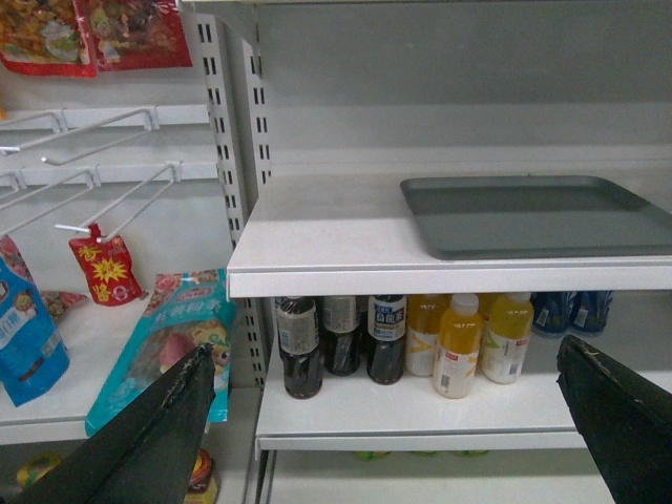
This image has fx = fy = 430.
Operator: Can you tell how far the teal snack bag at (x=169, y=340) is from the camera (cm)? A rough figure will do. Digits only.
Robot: 68
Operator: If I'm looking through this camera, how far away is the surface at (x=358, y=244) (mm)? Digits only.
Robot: 544
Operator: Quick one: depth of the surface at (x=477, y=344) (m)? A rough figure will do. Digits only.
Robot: 0.65
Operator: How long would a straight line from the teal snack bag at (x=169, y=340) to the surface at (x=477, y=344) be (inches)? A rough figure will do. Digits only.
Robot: 19
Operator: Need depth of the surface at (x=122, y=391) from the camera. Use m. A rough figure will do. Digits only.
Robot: 0.61
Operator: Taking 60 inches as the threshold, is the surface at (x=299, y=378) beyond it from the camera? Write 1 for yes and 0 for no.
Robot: 0
